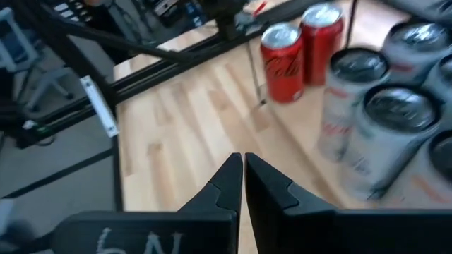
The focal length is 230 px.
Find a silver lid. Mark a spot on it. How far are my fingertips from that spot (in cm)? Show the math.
Where the fingertips would meet: at (245, 165), depth ≈ 10.9 cm
Silver lid: at (281, 34), depth ≈ 32.8 cm
Forward = object depth - fingertip depth = 32.8 - 10.9 = 21.9 cm
Right of the fingertips ≈ 7.2 cm
Down from the fingertips ≈ -14.9 cm
Straight-line distance = √(forward² + right² + down²) = √(21.9² + 7.2² + (-14.9)²) = 27.4 cm
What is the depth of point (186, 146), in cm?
47.4
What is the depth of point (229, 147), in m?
0.445
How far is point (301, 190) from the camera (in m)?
0.069
